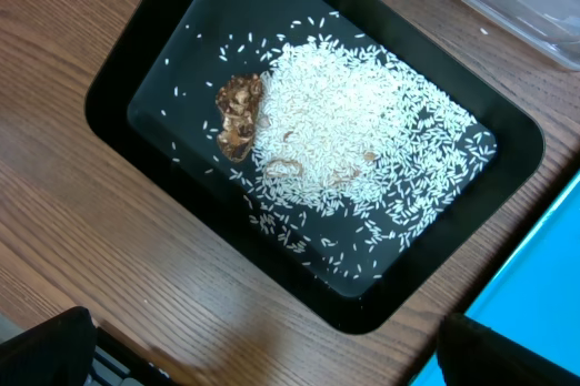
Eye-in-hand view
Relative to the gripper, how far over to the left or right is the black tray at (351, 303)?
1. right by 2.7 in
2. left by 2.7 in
1. right by 2.7 in
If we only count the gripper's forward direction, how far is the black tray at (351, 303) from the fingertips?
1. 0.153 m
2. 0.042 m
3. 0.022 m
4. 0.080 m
1. 0.153 m
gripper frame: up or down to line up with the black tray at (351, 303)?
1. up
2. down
2. down
